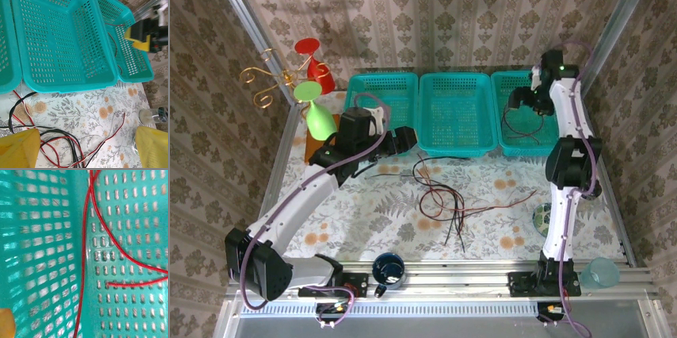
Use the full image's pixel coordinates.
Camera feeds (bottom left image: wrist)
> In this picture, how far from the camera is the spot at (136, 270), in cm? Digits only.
21.0
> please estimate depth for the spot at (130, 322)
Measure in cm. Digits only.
22.3
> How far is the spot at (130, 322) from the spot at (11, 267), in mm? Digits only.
137
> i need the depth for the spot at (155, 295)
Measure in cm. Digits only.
20.8
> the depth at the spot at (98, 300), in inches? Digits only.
9.1
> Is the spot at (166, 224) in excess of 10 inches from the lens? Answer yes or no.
No
